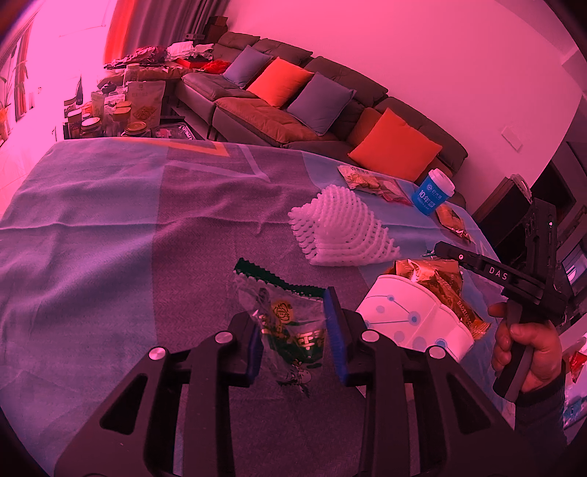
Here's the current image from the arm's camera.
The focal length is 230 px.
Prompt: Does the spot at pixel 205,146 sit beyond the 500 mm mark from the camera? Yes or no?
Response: no

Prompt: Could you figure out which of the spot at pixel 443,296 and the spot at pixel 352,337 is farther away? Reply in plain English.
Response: The spot at pixel 443,296 lies farther out.

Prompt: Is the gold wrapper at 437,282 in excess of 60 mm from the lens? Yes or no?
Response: yes

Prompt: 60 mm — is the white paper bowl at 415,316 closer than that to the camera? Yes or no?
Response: no

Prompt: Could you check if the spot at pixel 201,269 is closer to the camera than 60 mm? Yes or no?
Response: no

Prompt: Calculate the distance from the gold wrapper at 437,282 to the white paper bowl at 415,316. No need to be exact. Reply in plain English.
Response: About 34 mm.

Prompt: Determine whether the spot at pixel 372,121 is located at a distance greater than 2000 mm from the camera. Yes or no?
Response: no

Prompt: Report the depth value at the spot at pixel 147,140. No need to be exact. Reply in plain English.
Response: Roughly 193 mm.

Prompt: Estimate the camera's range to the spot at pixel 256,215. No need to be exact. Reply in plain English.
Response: It's roughly 186 mm from the lens.

